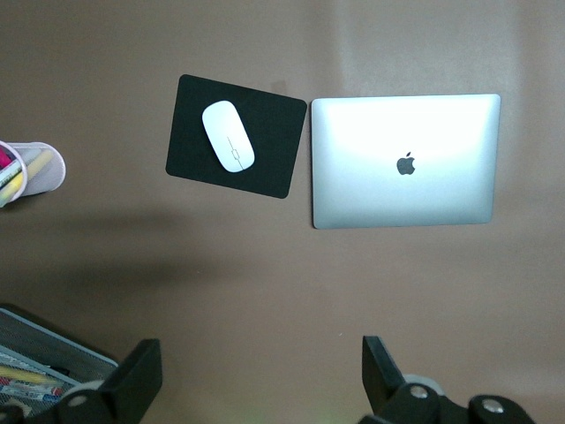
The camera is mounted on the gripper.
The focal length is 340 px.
Estimate how far from the lens the spot at column 280, row 389 is. 642 mm
What's the distance to the spot at column 277, row 360 from the camera position? 630 mm
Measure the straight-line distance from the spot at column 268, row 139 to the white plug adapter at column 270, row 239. Not in view
The laptop at column 404, row 161 is how far from the camera? 554 mm
